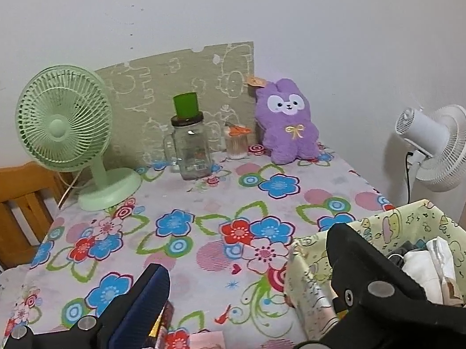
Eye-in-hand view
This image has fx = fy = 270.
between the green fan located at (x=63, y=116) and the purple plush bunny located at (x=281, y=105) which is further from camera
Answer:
The purple plush bunny.
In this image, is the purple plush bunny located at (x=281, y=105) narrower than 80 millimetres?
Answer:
No.
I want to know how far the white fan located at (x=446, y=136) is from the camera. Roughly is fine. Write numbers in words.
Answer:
Six hundred seventy-eight millimetres.
